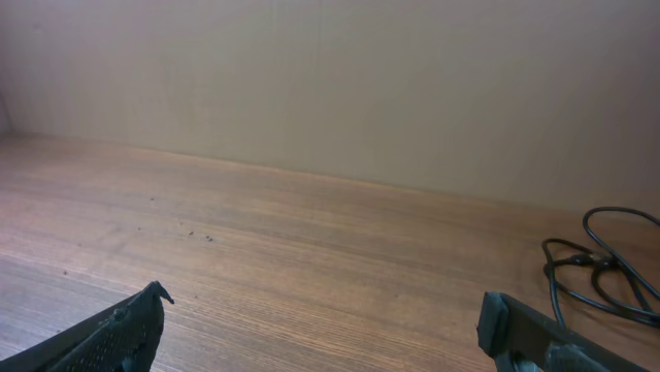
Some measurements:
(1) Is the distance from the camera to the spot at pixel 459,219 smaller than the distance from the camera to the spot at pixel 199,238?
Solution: no
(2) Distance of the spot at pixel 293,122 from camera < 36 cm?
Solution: no
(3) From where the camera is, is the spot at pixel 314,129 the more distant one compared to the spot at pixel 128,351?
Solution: yes
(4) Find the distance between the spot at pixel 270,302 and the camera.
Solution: 34.9 cm
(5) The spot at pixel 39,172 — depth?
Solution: 62.4 cm
